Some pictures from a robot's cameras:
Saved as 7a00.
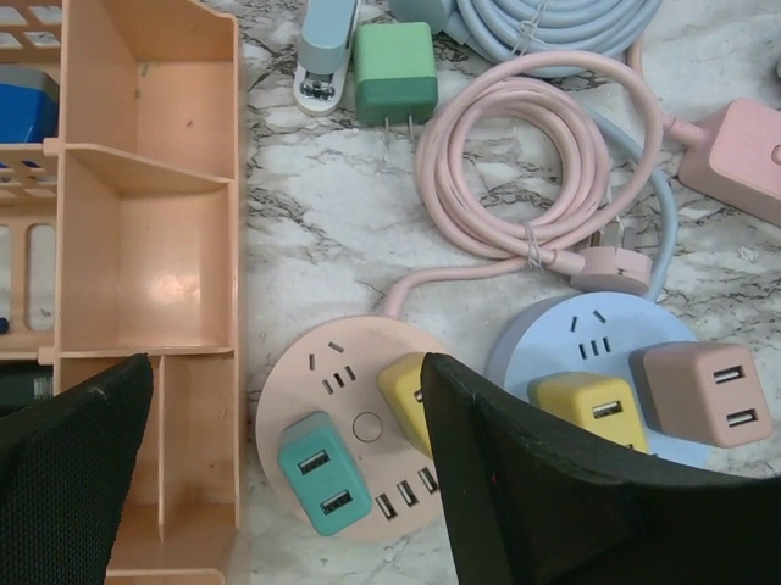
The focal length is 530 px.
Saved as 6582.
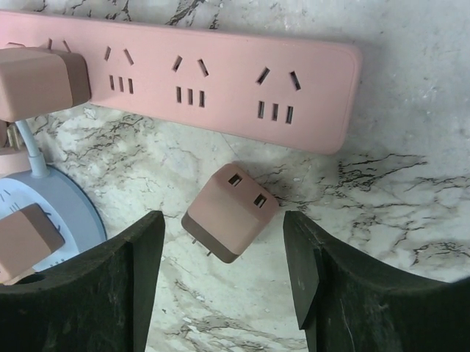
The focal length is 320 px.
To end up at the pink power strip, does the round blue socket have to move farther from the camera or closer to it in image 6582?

closer

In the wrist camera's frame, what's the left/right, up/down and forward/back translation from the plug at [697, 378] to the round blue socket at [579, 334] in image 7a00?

2.6 cm to the left, 1.5 cm up, 4.5 cm forward

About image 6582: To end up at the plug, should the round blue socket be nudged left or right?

right

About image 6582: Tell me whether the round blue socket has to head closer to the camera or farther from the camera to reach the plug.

closer

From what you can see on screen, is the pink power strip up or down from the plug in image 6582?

up

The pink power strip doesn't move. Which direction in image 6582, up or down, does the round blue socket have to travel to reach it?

up

